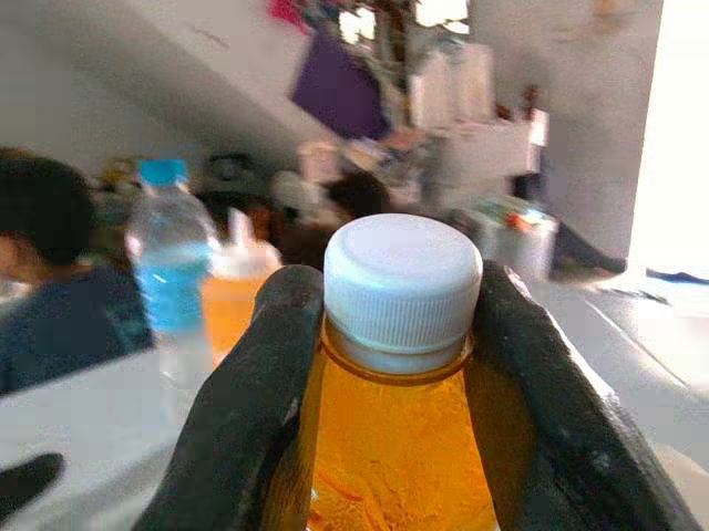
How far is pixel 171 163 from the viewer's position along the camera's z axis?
357 mm

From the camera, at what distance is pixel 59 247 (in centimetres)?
79.9

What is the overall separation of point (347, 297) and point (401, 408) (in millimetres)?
24

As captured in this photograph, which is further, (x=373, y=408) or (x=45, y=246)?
(x=45, y=246)

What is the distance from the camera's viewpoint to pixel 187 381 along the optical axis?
34.8 centimetres

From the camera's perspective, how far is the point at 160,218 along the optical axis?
1.094ft

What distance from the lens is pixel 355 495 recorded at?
93mm

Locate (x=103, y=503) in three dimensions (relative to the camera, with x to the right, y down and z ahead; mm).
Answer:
(-161, 158, 288)

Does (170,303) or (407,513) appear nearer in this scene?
(407,513)

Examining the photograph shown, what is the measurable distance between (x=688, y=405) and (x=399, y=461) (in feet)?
1.299

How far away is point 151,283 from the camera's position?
0.324 meters

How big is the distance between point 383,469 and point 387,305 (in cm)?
3.9

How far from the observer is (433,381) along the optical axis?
0.077 meters

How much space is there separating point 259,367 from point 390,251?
29 millimetres

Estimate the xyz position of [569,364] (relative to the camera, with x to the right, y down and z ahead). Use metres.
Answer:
(0.030, 0.015, 0.063)

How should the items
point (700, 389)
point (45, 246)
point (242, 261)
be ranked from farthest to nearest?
point (45, 246), point (700, 389), point (242, 261)

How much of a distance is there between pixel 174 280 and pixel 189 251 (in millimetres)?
25

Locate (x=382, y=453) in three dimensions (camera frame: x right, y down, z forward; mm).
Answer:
(6, 37, 86)

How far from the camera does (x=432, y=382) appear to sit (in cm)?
7.7

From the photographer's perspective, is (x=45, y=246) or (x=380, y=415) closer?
(x=380, y=415)

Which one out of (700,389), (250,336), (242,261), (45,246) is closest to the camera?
(250,336)

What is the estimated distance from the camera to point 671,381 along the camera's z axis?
1.323ft
